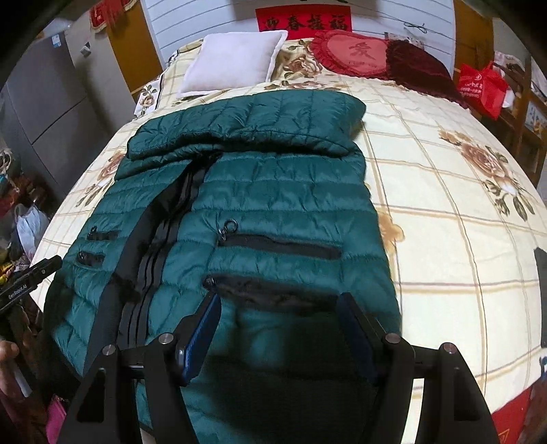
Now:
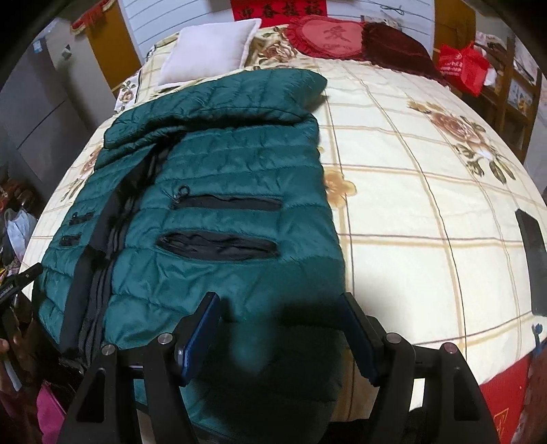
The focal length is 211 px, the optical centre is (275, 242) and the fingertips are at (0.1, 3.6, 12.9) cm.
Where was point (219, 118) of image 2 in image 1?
[262, 142]
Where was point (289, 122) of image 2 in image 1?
[337, 154]
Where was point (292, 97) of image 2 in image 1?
[340, 126]
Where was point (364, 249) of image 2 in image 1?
[412, 298]
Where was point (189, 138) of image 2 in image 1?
[227, 159]
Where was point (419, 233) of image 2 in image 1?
[457, 280]
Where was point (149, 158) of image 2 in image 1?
[183, 178]
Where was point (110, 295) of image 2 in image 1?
[146, 335]
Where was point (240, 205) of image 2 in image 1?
[297, 251]
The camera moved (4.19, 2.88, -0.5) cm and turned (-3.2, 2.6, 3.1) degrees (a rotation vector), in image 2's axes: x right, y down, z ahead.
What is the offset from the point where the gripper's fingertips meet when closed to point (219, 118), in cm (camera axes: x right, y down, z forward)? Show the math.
Match in image 1: (262, 142)
Lens distortion: too large to triangulate
Depth ≈ 24.9 cm
Right of the camera ≈ -7.7 cm
Down from the camera ≈ -17.1 cm
From the fingertips = (right, down, depth) − fingertips = (-7.7, -17.1, 24.9) − (0.1, 3.6, 12.9) = (-7.8, -20.7, 12.0) cm
Between the fingers? no
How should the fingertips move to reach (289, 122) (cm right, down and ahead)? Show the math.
Match in image 1: (337, 154)
Lens distortion: too large to triangulate
Depth ≈ 24.1 cm
Right of the camera ≈ 1.8 cm
Down from the camera ≈ -15.6 cm
From the fingertips = (right, down, depth) − fingertips = (1.8, -15.6, 24.1) − (0.1, 3.6, 12.9) = (1.7, -19.2, 11.2) cm
Between the fingers? no
